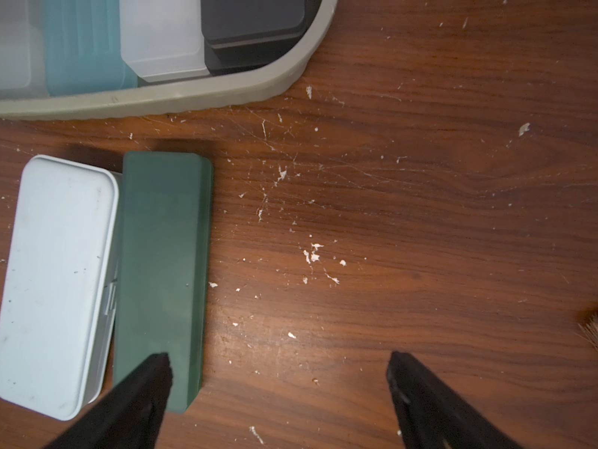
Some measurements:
Prompt: Would taping a card over the right half of the image leave the light blue case at (58, 279) mostly uncovered?
A) yes B) no
Response: A

Prompt: Is the left half of the image free of the part of the dark green case at (162, 263)?
A) no B) yes
Response: A

Prompt: With 12 o'clock as straight ahead, which is closer to the direction of the dark green case at (162, 263) for a viewer at the camera looking where it looks: 9 o'clock or 3 o'clock?
A) 9 o'clock B) 3 o'clock
Response: A

